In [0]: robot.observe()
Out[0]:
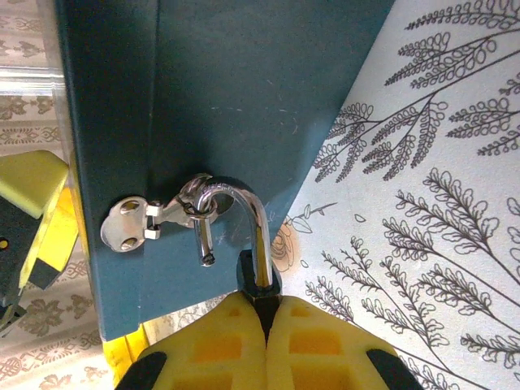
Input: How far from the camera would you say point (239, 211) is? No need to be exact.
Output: 113 mm
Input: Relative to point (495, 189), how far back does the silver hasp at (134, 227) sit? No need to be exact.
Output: 22 mm
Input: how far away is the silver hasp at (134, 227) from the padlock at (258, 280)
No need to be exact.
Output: 38 mm
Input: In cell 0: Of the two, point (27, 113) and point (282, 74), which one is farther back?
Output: point (27, 113)
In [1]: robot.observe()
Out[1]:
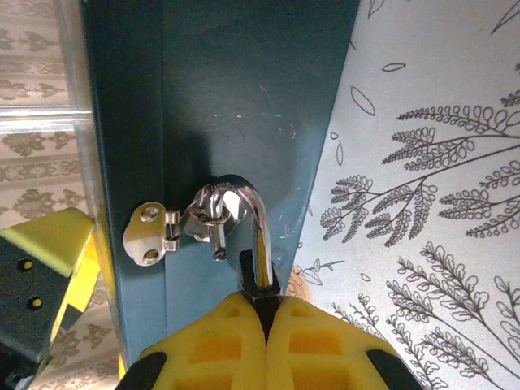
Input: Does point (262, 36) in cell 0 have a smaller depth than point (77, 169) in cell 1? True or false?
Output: true
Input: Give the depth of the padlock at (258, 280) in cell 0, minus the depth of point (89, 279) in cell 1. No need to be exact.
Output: -163 mm
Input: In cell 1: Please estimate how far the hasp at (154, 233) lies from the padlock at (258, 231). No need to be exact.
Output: 30 mm
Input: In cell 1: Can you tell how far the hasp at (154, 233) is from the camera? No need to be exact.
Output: 91 mm
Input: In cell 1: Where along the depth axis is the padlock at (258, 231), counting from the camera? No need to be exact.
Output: 85 mm
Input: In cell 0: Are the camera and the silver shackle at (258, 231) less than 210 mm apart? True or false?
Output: true
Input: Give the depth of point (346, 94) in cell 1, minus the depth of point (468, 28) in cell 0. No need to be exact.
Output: 37 mm
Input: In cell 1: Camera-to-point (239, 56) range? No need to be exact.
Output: 79 mm
